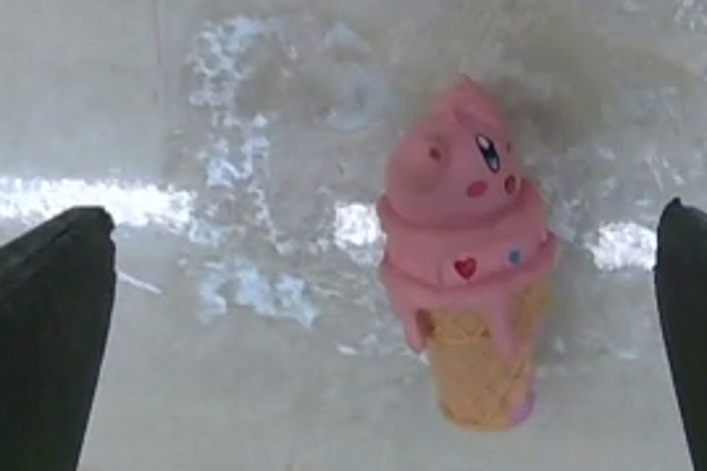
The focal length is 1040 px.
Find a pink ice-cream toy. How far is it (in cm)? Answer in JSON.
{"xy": [466, 290], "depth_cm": 20.4}
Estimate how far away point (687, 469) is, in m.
0.245
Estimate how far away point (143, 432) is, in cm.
26.0
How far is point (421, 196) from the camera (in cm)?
20.4
